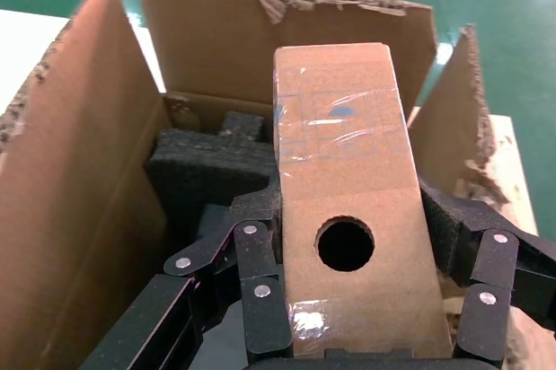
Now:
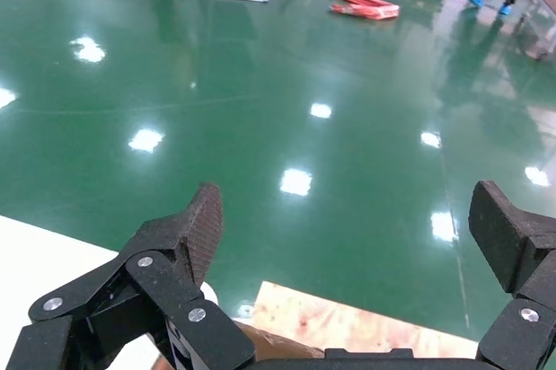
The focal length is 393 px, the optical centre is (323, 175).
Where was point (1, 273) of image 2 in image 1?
out of view
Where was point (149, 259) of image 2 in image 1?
on the gripper
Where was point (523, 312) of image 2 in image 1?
on the gripper
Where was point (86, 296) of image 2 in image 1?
on the gripper
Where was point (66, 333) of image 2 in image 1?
on the gripper
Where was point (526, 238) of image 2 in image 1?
on the gripper
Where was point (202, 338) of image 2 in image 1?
on the gripper
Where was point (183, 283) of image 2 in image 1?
on the gripper
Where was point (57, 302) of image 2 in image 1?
on the gripper
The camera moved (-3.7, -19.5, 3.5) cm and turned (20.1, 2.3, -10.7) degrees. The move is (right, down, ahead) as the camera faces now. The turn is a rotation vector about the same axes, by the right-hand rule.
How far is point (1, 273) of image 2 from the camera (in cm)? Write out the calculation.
Match in image 1: out of view, so can't triangulate
Estimated depth: about 47.9 cm
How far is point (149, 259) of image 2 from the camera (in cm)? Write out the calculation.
Match in image 1: it moves with the camera, so can't triangulate
Estimated depth: about 10.1 cm
